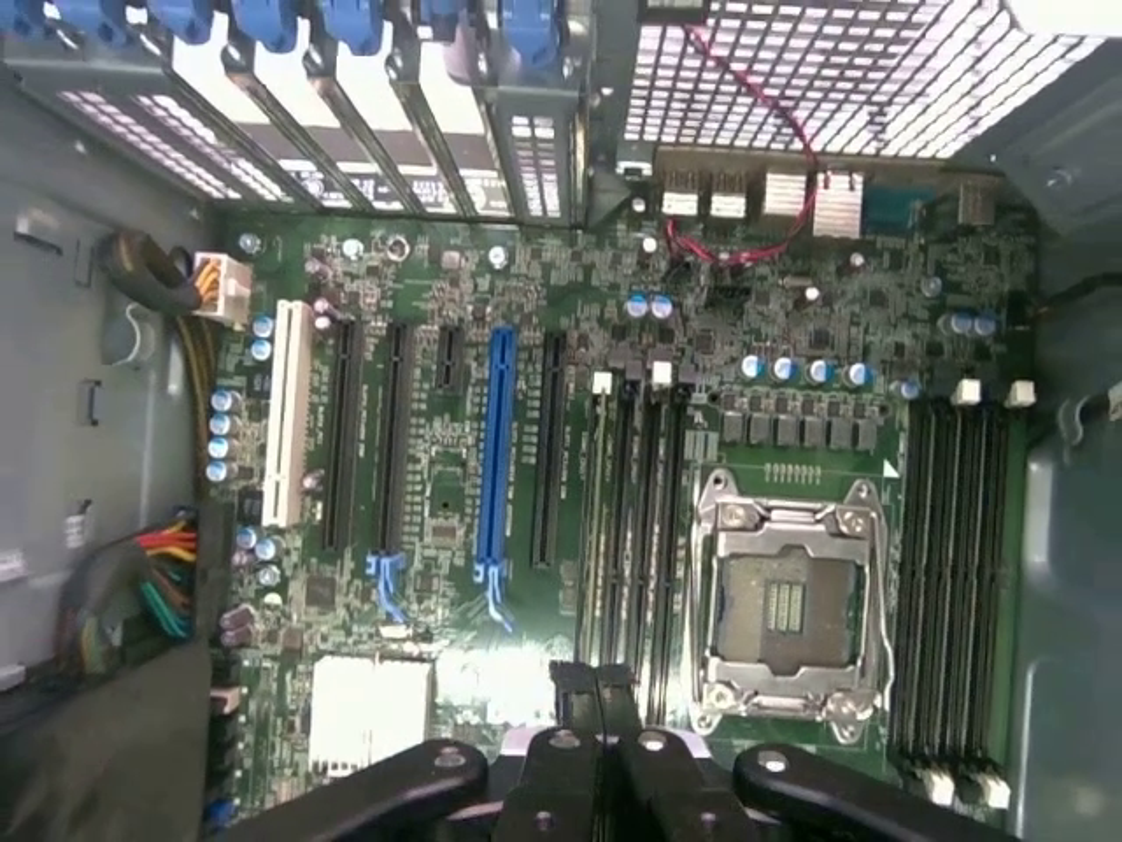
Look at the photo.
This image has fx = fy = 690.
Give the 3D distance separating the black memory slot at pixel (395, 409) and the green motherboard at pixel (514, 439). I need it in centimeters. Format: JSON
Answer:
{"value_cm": 4.7}
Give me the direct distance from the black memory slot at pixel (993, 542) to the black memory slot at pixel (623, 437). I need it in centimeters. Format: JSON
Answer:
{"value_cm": 14.9}
